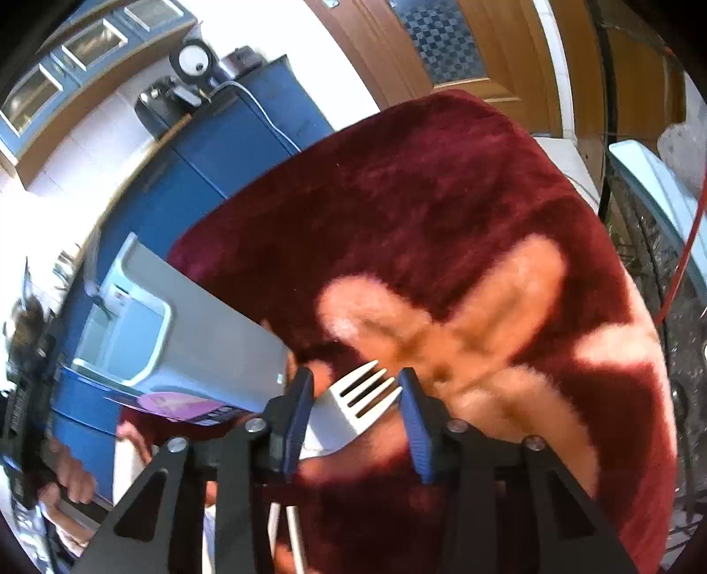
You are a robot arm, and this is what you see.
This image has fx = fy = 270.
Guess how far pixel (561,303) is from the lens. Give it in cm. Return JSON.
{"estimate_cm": 10.1}

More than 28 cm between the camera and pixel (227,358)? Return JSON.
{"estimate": false}

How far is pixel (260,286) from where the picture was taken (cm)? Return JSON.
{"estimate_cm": 21.1}

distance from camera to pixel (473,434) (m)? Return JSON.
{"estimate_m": 0.071}

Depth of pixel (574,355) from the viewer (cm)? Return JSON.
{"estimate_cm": 8.6}

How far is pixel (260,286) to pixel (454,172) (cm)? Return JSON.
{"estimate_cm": 17.0}

